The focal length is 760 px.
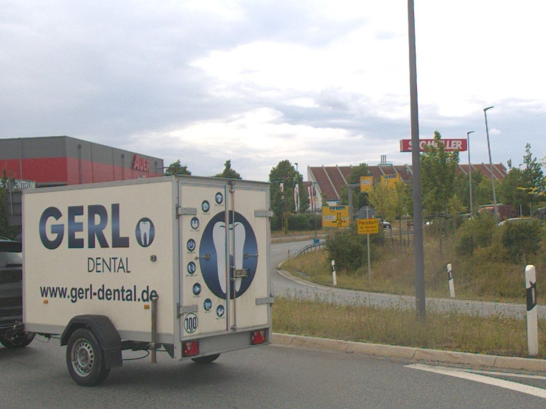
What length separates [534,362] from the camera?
317 inches

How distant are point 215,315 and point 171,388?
0.90m

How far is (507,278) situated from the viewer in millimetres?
25722

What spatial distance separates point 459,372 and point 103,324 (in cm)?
381

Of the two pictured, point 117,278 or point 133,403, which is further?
point 117,278

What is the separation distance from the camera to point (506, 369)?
8.08 metres

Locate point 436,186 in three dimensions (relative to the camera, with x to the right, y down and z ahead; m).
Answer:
(9.71, -1.02, 44.44)

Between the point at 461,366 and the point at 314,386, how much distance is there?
1.90 m

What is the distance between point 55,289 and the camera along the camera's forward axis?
886cm

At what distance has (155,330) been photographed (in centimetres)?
775

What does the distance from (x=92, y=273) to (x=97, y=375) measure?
108 cm

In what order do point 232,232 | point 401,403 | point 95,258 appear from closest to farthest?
point 401,403 < point 232,232 < point 95,258

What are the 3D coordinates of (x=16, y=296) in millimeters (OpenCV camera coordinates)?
(-3354, 1161, 10291)

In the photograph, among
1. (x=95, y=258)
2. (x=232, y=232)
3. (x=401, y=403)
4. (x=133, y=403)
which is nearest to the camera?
(x=401, y=403)

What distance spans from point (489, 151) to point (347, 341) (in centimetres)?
3660

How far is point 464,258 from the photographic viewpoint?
3024 centimetres

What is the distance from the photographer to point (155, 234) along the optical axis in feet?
25.6

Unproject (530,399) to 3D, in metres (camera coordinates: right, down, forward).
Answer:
(2.34, 1.69, 6.68)

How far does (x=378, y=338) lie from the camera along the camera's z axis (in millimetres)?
10147

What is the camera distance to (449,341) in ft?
31.4

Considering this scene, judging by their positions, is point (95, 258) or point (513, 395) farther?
point (95, 258)

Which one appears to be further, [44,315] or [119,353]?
[44,315]

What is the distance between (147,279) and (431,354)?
11.4 feet
